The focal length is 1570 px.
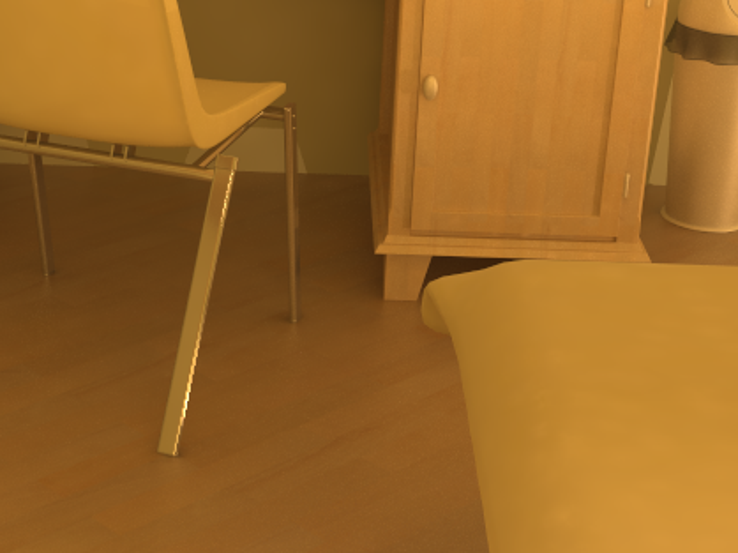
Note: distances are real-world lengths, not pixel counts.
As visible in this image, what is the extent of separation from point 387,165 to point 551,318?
1.42 metres

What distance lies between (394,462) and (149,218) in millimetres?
1074

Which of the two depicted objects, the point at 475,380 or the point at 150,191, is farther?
the point at 150,191

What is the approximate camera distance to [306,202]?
3.32 metres

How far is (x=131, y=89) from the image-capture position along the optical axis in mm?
2269

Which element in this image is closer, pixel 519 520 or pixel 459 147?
pixel 519 520

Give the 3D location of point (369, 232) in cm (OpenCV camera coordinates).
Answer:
(0, -9, 318)

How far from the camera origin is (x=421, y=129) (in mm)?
2733

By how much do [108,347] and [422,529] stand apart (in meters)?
0.74

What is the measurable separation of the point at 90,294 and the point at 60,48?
676mm

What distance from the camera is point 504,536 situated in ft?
4.78

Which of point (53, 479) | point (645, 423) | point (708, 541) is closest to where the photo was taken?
point (708, 541)

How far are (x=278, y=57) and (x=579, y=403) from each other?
193 centimetres

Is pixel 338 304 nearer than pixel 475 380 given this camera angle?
No

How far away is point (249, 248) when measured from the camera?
3.07 metres

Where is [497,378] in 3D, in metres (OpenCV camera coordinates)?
(0.14, 0.11, 1.71)

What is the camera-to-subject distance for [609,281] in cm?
190

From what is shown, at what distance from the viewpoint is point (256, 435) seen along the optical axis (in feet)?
7.80

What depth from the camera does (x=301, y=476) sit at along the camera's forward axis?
2.27 meters

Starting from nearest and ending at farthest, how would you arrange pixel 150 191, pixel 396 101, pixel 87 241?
pixel 396 101, pixel 87 241, pixel 150 191

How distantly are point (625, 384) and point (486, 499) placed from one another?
0.21m

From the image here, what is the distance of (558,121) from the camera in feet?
8.99

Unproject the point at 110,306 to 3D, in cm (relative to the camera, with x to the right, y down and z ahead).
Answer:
(-46, 5, 278)
